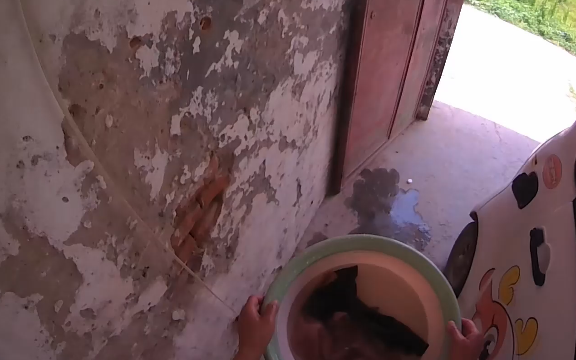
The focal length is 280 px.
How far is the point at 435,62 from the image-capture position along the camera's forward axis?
166.2 centimetres

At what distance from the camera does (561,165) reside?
0.536 meters

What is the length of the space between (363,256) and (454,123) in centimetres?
197.9

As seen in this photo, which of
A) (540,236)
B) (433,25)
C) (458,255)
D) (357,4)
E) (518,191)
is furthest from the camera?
(433,25)

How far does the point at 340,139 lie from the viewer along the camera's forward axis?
4.567 ft

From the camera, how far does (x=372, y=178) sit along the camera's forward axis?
1741 mm

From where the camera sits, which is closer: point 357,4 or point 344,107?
point 357,4

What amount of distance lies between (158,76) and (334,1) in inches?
26.04

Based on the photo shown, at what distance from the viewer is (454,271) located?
117.9cm

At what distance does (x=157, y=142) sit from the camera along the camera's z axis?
43.3cm

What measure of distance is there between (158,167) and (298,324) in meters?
0.400

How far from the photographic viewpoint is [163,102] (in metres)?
0.414

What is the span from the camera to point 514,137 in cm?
188.9

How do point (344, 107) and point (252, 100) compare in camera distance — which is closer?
point (252, 100)

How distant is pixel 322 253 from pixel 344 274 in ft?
0.266

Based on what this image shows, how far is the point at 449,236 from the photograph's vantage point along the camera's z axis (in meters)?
1.433

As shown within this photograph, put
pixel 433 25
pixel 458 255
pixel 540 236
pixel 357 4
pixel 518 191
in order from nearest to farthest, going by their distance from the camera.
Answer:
pixel 540 236 → pixel 518 191 → pixel 357 4 → pixel 458 255 → pixel 433 25

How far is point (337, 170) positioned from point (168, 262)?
3.739 feet

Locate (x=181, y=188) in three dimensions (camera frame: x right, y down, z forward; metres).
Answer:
(-0.215, 0.018, 0.535)

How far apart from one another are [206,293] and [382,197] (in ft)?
4.111

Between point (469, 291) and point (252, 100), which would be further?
point (469, 291)

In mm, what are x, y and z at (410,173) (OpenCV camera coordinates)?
(816, -40, 1759)

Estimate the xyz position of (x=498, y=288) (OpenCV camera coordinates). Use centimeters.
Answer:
(65.3, 36.3, 66.1)
